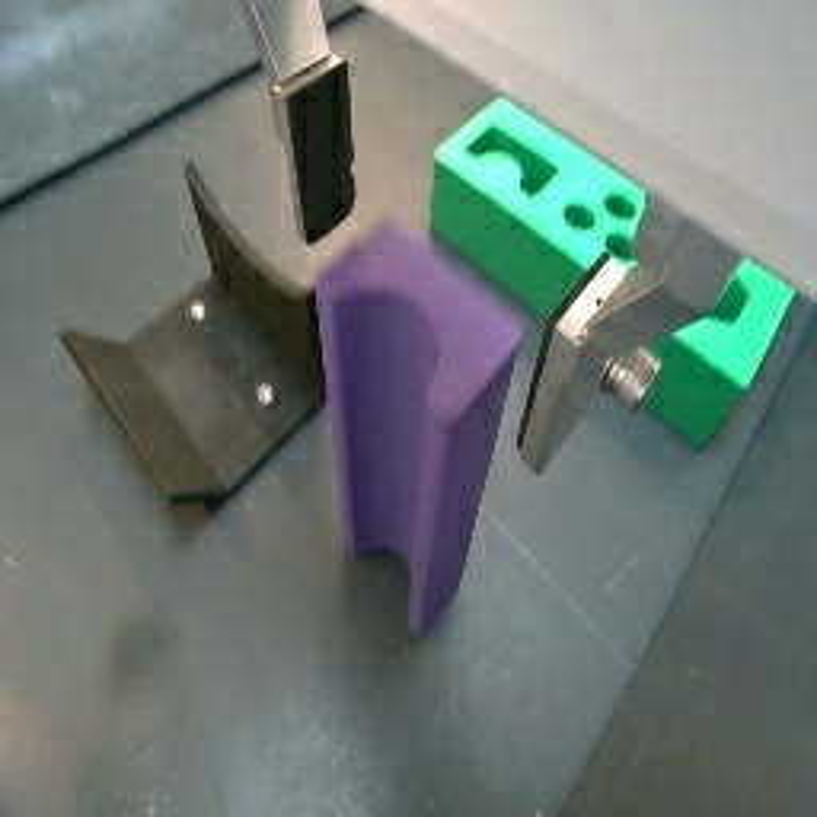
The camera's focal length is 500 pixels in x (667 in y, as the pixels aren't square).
What does the purple block located at (419, 359) measure lengthwise? Answer: That's around 14.4 centimetres.
So how far away from us is the purple block located at (419, 359) in this picture? Answer: 16.7 centimetres.
